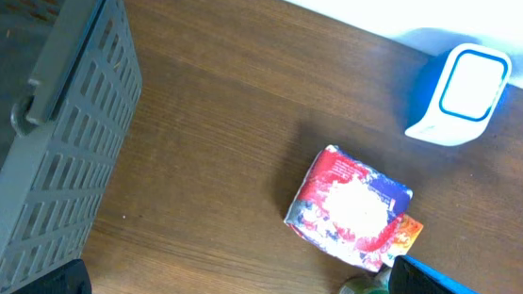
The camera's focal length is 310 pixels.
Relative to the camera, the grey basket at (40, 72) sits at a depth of 0.168 meters.
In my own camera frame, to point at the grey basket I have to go up.
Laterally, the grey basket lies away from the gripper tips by 0.111 meters to the left.
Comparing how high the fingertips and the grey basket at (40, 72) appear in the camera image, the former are lower.
